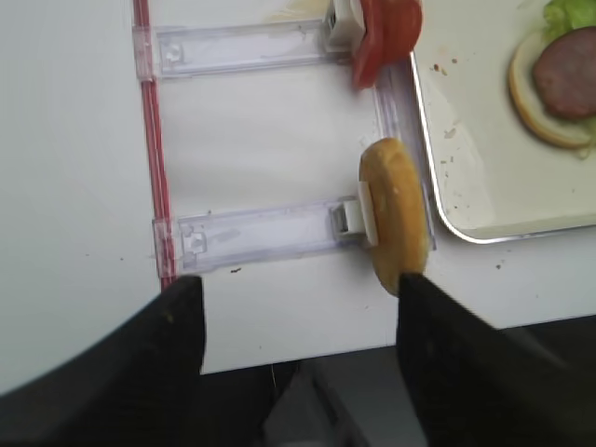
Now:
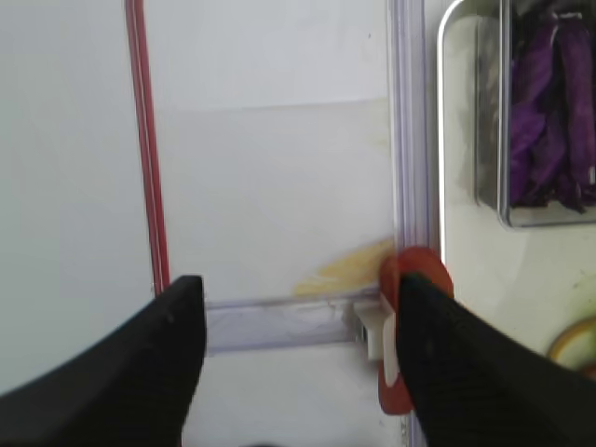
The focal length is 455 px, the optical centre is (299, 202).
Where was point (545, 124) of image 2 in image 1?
out of view
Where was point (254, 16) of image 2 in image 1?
out of view
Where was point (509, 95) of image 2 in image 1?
out of view
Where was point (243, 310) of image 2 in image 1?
[219, 38]
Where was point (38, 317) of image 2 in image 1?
[19, 47]
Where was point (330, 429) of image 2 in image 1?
[312, 153]
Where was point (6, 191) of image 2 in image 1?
out of view
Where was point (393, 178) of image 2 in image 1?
out of view
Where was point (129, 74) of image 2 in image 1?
out of view
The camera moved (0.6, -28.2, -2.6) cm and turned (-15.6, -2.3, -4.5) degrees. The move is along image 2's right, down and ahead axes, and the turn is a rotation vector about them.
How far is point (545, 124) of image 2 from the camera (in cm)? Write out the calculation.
Match in image 1: out of view, so can't triangulate
Depth by eye: about 27.6 cm
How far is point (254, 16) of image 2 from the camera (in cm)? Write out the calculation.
Match in image 1: out of view, so can't triangulate
Depth by eye: about 28.9 cm
